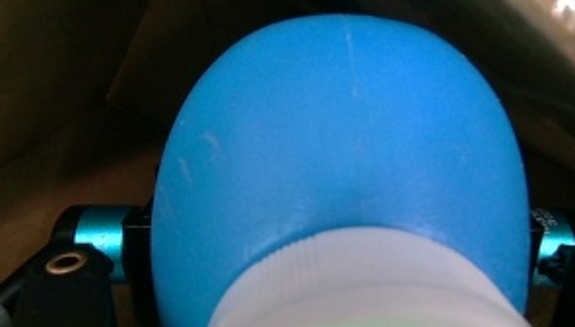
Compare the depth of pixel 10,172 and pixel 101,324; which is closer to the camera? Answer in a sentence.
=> Pixel 101,324 is nearer the lens.
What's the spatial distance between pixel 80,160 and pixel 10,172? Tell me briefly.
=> Roughly 1.2 in in a straight line.
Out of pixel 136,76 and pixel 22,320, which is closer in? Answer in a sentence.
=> Pixel 22,320 is the nearer one.
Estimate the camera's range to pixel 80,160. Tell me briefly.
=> Somewhere near 5.9 in.
